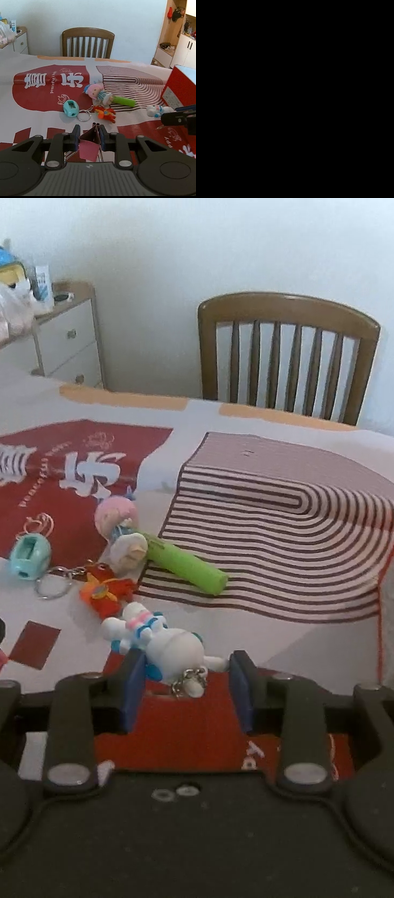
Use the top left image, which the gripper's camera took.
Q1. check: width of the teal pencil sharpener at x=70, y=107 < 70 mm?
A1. Yes.

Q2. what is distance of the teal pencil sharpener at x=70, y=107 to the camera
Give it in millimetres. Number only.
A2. 246

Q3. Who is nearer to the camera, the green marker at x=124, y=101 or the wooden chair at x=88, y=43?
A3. green marker

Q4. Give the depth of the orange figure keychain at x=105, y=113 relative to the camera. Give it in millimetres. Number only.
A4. 247

